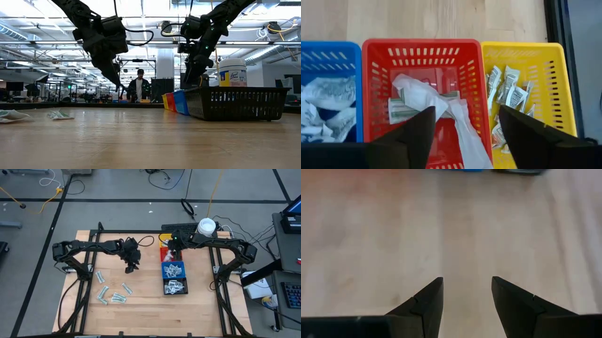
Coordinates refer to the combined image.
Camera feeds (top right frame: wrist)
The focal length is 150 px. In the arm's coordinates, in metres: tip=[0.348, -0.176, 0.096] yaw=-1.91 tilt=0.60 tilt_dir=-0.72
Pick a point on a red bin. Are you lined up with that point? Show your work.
Red bin: pixel (376, 70)
Spot straight below the gripper: (445, 113)
Offset right in the picture ~ -0.075 m
Offset up in the picture ~ 0.041 m
Picture right, in the arm's axes = (cos(yaw), sin(yaw)) = (cos(-1.91), sin(-1.91)) = (-0.333, -0.943)
Picture up, in the arm's axes = (-sin(yaw), cos(yaw)) = (0.943, -0.333)
Move = offset right * picture right + offset up * picture up = -0.075 * (-0.333, -0.943) + 0.041 * (0.943, -0.333) = (0.064, 0.057) m
New position = tip + move = (0.348, -0.176) + (0.064, 0.057) = (0.412, -0.119) m
Distance to move = sqrt(0.064**2 + 0.057**2) = 0.086 m
Lined up (within 0.02 m)? 0.086 >= 0.02, so no
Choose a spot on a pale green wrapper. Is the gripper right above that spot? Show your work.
Pale green wrapper: pixel (401, 113)
Spot straight below the gripper: (445, 113)
Offset right in the picture ~ -0.050 m
Offset up in the picture ~ 0.000 m
Picture right, in the arm's axes = (cos(yaw), sin(yaw)) = (cos(-1.91), sin(-1.91)) = (-0.333, -0.943)
Picture up, in the arm's axes = (-sin(yaw), cos(yaw)) = (0.943, -0.333)
Move = offset right * picture right + offset up * picture up = -0.050 * (-0.333, -0.943) + 0.000 * (0.943, -0.333) = (0.017, 0.047) m
New position = tip + move = (0.348, -0.176) + (0.017, 0.047) = (0.365, -0.129) m
Distance to move = sqrt(0.017**2 + 0.047**2) = 0.050 m
Lined up (within 0.02 m)? 0.050 >= 0.02, so no
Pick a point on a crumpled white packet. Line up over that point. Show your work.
Crumpled white packet: pixel (424, 95)
Spot straight below the gripper: (445, 113)
Offset right in the picture ~ -0.025 m
Offset up in the picture ~ 0.021 m
Picture right, in the arm's axes = (cos(yaw), sin(yaw)) = (cos(-1.91), sin(-1.91)) = (-0.333, -0.943)
Picture up, in the arm's axes = (-sin(yaw), cos(yaw)) = (0.943, -0.333)
Move = offset right * picture right + offset up * picture up = -0.025 * (-0.333, -0.943) + 0.021 * (0.943, -0.333) = (0.028, 0.017) m
New position = tip + move = (0.348, -0.176) + (0.028, 0.017) = (0.376, -0.159) m
Distance to move = sqrt(0.028**2 + 0.017**2) = 0.033 m
Lined up before moving (within 0.02 m)? 0.033 >= 0.02, so no
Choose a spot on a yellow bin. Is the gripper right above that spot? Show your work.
Yellow bin: pixel (564, 84)
Spot straight below the gripper: (445, 113)
Offset right in the picture ~ 0.139 m
Offset up in the picture ~ 0.034 m
Picture right, in the arm's axes = (cos(yaw), sin(yaw)) = (cos(-1.91), sin(-1.91)) = (-0.333, -0.943)
Picture up, in the arm's axes = (-sin(yaw), cos(yaw)) = (0.943, -0.333)
Move = offset right * picture right + offset up * picture up = 0.139 * (-0.333, -0.943) + 0.034 * (0.943, -0.333) = (-0.014, -0.142) m
New position = tip + move = (0.348, -0.176) + (-0.014, -0.142) = (0.334, -0.318) m
Distance to move = sqrt((-0.014)**2 + (-0.142)**2) = 0.143 m
Lined up (within 0.02 m)? 0.143 >= 0.02, so no
